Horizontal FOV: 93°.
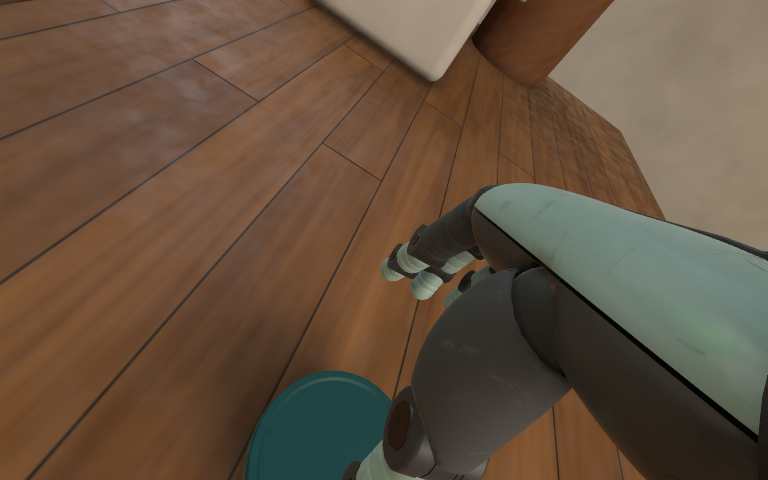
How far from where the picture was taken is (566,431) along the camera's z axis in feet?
1.37

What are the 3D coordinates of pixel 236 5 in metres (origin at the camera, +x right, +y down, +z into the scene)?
(-0.252, -0.401, 0.626)

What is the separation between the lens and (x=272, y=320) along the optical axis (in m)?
0.33

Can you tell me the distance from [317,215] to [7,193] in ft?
0.85

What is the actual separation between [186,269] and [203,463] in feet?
0.50

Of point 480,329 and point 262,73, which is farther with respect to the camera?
point 262,73

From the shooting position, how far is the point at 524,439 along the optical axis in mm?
383

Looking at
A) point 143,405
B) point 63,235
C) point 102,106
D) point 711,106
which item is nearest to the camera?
point 143,405

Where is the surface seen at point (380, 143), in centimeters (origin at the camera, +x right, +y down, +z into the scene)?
(-0.6, -15.5, 59.0)

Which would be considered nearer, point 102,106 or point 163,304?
point 163,304

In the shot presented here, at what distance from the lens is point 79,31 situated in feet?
1.37

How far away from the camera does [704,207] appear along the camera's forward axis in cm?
295.5

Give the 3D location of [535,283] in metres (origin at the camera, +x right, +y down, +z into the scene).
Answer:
(0.031, 0.009, 0.074)

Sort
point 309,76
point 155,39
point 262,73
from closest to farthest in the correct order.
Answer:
point 155,39 → point 262,73 → point 309,76

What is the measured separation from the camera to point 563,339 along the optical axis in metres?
0.06

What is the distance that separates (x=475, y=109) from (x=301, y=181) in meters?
0.60

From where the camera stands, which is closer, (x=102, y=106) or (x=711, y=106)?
(x=102, y=106)

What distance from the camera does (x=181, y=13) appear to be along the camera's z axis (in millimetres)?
535

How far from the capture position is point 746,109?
2470 millimetres

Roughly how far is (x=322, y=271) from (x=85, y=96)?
297 mm

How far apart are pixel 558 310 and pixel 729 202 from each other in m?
3.90

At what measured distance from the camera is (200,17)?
1.812 ft

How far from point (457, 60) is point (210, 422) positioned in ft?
3.55
